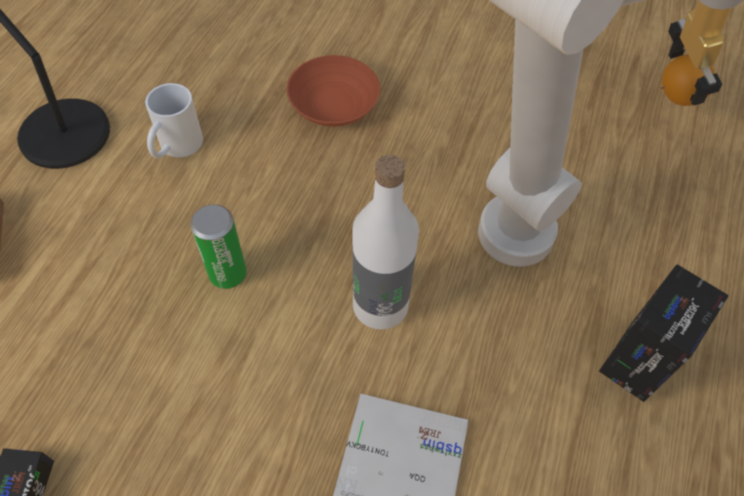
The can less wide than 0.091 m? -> Yes
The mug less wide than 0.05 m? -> No
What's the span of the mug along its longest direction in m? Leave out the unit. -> 0.110
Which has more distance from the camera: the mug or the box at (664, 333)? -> mug
